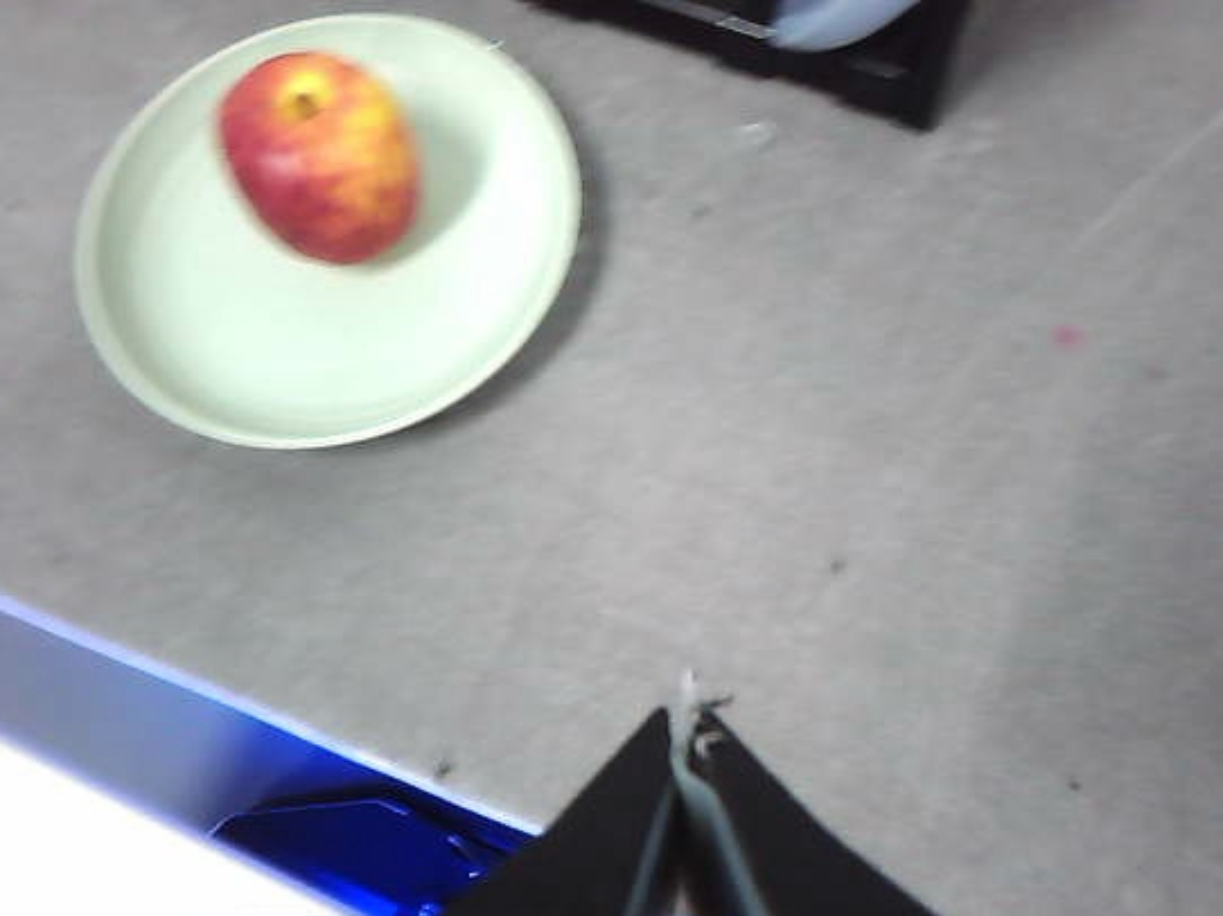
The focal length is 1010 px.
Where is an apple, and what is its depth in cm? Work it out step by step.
Pixel: (314, 134)
Edge pixels: (246, 195), (402, 118)
Apparent size = √((402 - 246)² + (195 - 118)²) = 174 px
Physical size ≈ 6.4 cm
Depth = focal length · physical size / apparent size = 1010 · 6.4 / 174 = 37.1 cm
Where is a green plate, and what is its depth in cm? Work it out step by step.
Pixel: (253, 344)
Edge pixels: (98, 347), (558, 117)
Apparent size = √((558 - 98)² + (347 - 117)²) = 514 px
Physical size ≈ 20.4 cm
Depth = focal length · physical size / apparent size = 1010 · 20.4 / 514 = 40.1 cm
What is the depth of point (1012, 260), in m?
0.42
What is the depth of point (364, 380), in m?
0.41
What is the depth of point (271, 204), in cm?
37.8
